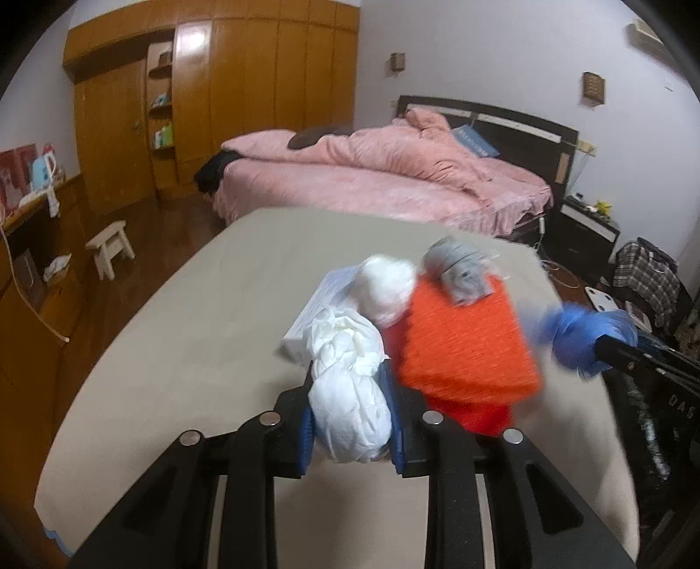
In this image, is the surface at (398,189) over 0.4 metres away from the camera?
yes
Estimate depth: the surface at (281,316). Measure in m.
0.273 metres
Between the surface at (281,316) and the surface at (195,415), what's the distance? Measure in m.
0.135 metres
